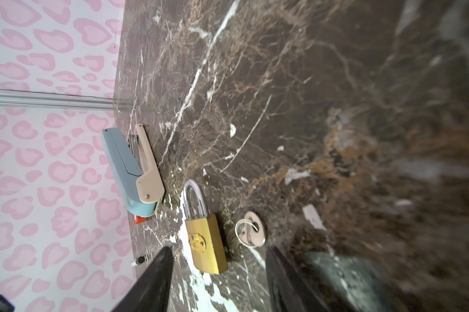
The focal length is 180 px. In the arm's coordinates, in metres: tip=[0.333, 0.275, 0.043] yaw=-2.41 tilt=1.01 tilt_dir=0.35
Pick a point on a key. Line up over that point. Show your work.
Key: at (253, 232)
Going straight down, the gripper lands at: (256, 236)
Error right in the image ≈ -0.003 m
Error up in the image ≈ 0.001 m
Image right, in the arm's axes = (cos(yaw), sin(yaw)) = (cos(-2.41), sin(-2.41)) = (-0.744, -0.668)
Image up, in the arm's axes = (-sin(yaw), cos(yaw)) = (0.668, -0.744)
Move = error right × image right + error up × image up = -0.003 × (-0.744, -0.668) + 0.001 × (0.668, -0.744) = (0.003, 0.001) m
Goal = tip + move = (0.333, 0.275) + (0.003, 0.001) = (0.336, 0.276) m
Length of the move = √(0.003² + 0.001²) = 0.003 m
Lined up before the move (within 0.02 m)? 0.003 < 0.02, so yes
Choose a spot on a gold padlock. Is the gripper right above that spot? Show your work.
Gold padlock: at (205, 240)
Going straight down, the gripper lands at: (256, 236)
Error right in the image ≈ -0.037 m
Error up in the image ≈ -0.017 m
Image right, in the arm's axes = (cos(yaw), sin(yaw)) = (cos(-2.41), sin(-2.41)) = (-0.744, -0.668)
Image up, in the arm's axes = (-sin(yaw), cos(yaw)) = (0.668, -0.744)
Move = error right × image right + error up × image up = -0.037 × (-0.744, -0.668) + (-0.017) × (0.668, -0.744) = (0.016, 0.037) m
Goal = tip + move = (0.333, 0.275) + (0.016, 0.037) = (0.349, 0.312) m
Length of the move = √(0.016² + 0.037²) = 0.040 m
Lined up (within 0.02 m)? 0.040 ≥ 0.02, so no
